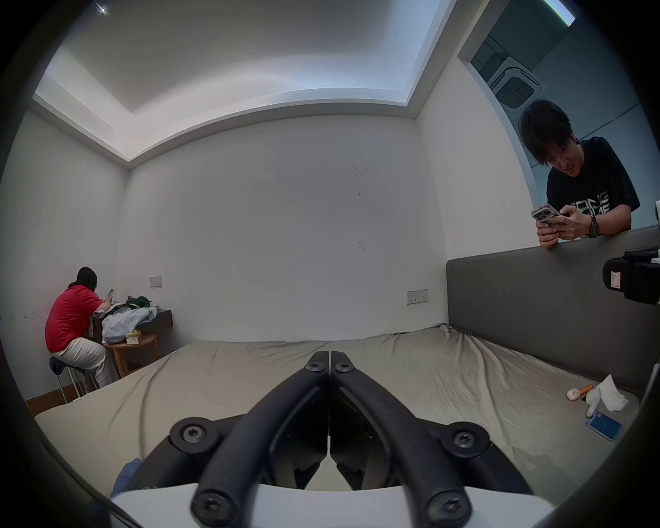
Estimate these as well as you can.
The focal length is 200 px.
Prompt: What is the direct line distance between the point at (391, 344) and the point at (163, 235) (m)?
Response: It's about 2.06 meters.

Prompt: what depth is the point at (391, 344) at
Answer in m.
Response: Maybe 1.14 meters.

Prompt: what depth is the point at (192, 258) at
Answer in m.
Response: 1.36 meters, roughly.

